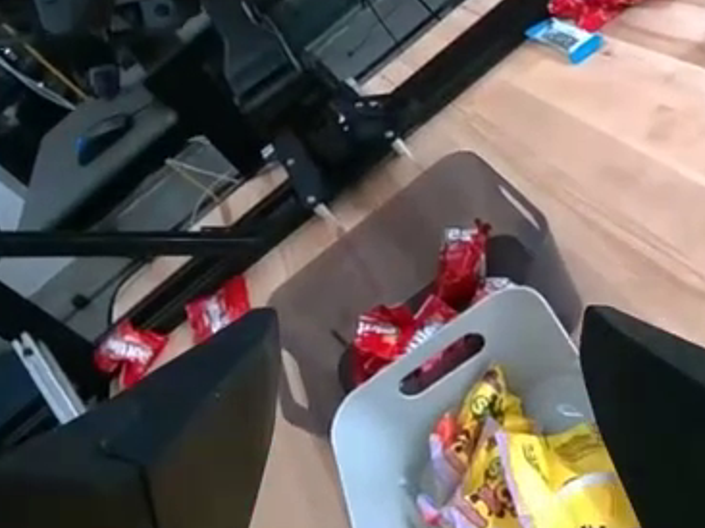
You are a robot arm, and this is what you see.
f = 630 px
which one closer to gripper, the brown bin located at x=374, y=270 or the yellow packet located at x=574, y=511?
yellow packet
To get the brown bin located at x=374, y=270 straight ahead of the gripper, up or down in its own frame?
down
